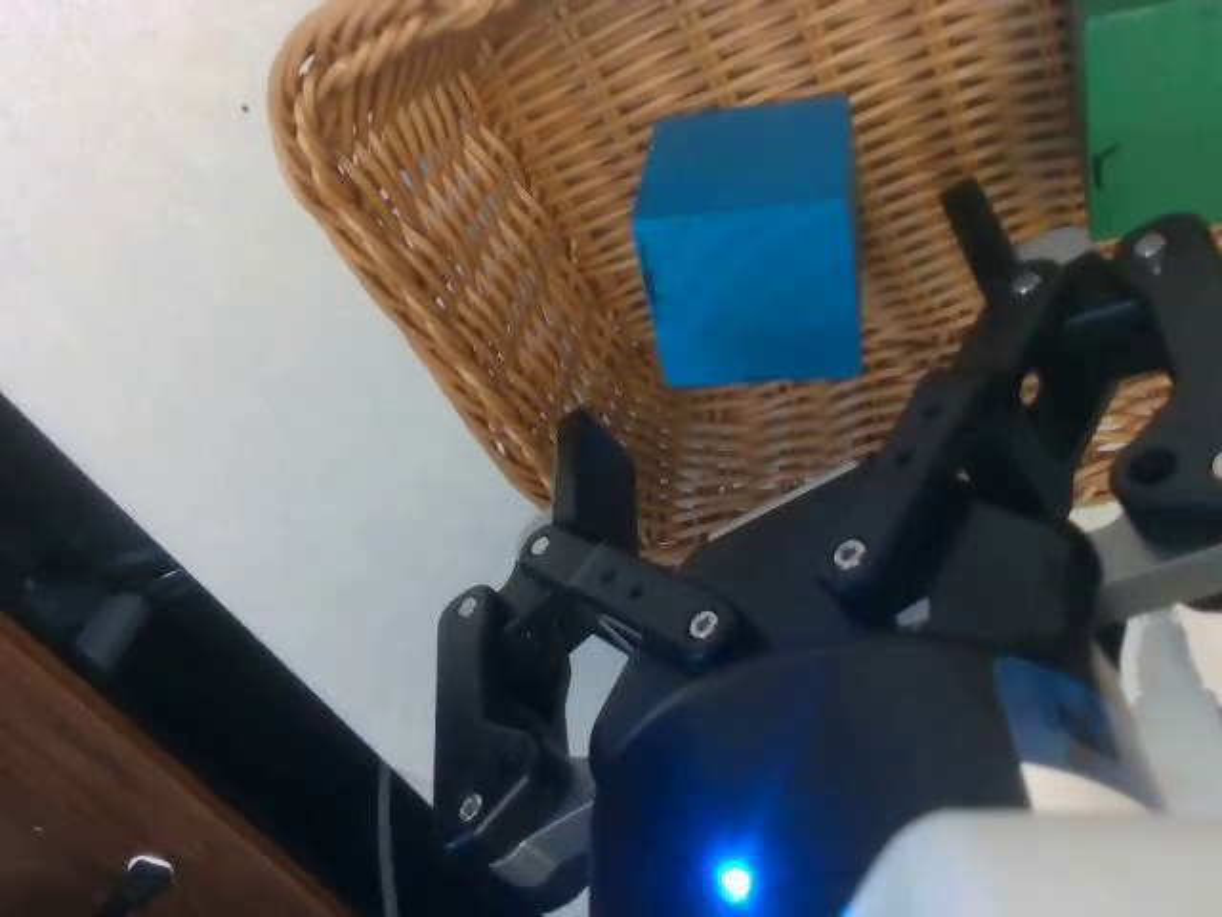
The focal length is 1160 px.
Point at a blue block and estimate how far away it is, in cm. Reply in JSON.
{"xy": [745, 220], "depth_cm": 25.6}
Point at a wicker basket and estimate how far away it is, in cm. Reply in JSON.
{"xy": [461, 138], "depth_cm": 30.6}
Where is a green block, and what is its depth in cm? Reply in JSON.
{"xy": [1148, 52], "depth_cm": 22.0}
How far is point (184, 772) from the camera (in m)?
0.728
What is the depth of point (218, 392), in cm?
42.8
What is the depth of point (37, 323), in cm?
42.1
